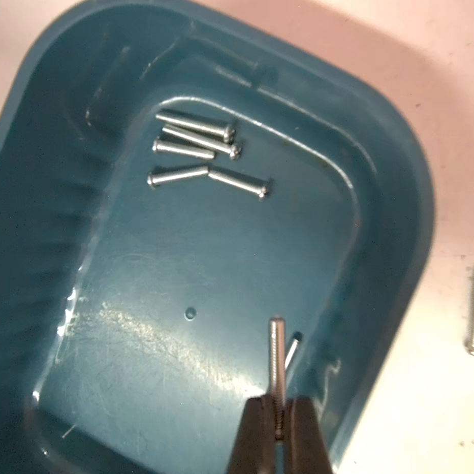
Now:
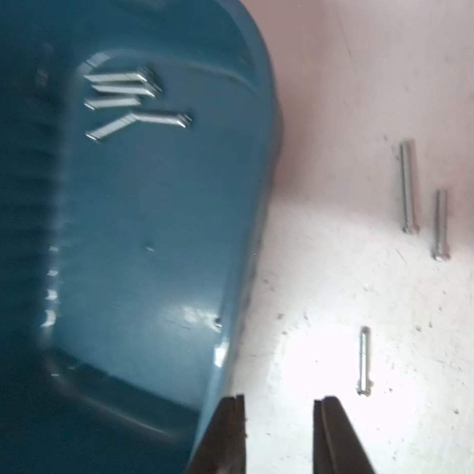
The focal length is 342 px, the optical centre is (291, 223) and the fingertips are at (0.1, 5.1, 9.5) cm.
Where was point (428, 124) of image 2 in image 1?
out of view
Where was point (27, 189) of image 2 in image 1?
[60, 226]
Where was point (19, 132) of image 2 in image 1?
[67, 162]
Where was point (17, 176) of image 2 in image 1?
[52, 211]
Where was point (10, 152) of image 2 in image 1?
[55, 186]
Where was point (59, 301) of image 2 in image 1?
[60, 353]
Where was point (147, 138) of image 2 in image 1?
[214, 196]
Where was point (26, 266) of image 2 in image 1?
[34, 312]
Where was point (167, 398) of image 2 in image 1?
out of view
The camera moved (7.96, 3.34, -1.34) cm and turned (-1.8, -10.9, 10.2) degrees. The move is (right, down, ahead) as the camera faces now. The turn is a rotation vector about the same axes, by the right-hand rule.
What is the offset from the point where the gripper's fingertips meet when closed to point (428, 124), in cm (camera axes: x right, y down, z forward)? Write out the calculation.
Match in image 1: out of view, so can't triangulate
Depth by eye ≈ 17.4 cm
Right of the camera ≈ 7.0 cm
Down from the camera ≈ -4.7 cm
Offset = (right, down, depth) - fingertips = (7.0, -4.7, 17.4) - (0.1, 5.1, 9.5) = (6.9, -9.8, 7.9) cm
Between the fingers? no
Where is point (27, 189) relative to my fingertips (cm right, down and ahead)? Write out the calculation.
Match in image 1: (60, 226)
Lens distortion: small
With the camera's turn undone = (60, 226) rotated by (1.8, 10.9, -10.2) degrees = (148, 247)
Disparity in x = 148 - 27 = 121 px
Pixels from centre = 148 - 291 = -143 px
Depth = (focal length * move right - pixels from centre * move ahead) / disparity = (342 * 7.96 - (-143) * (-1.34)) / 121 = (2722.32 - 191.62) / 121 = 2530.7 / 121 = 20.9 cm
Right of the camera = (x - centre x) * depth / focal length = (27 - 291) * 20.9 / 342 = -16.1 cm
Down from the camera = (y - centre y) * depth / focal length = (189 - 223) * 20.9 / 342 = -2.1 cm
Offset = (right, down, depth) - fingertips = (-16.1, -2.1, 20.9) - (0.1, 5.1, 9.5) = (-16.2, -7.2, 11.4) cm
Between the fingers? no
